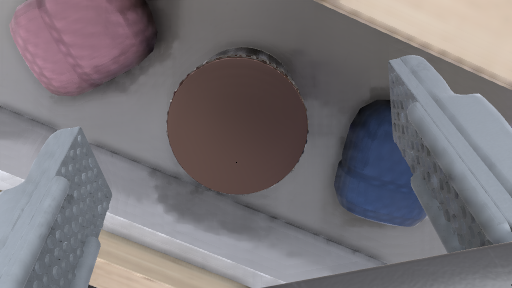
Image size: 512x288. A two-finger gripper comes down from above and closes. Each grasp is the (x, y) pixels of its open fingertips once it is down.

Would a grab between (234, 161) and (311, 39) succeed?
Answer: No

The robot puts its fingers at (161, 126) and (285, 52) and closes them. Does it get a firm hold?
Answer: Yes

